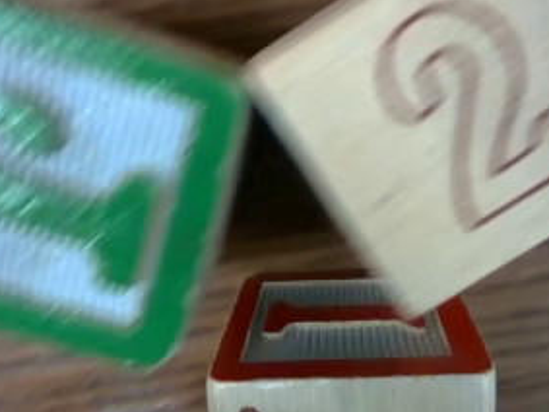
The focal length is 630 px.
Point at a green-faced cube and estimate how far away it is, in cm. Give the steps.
Position in the image: (61, 135)
Endpoints: (4, 326), (86, 22)
Size in the image = sqrt((86 - 4)**2 + (326 - 22)**2) = 315 px
True size ~ 2.9 cm
Distance from the camera = focal length * true size / size in the image = 630 * 2.9 / 315 = 5.8 cm
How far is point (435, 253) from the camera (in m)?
0.061
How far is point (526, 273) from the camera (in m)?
0.094
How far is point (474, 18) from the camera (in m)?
0.056
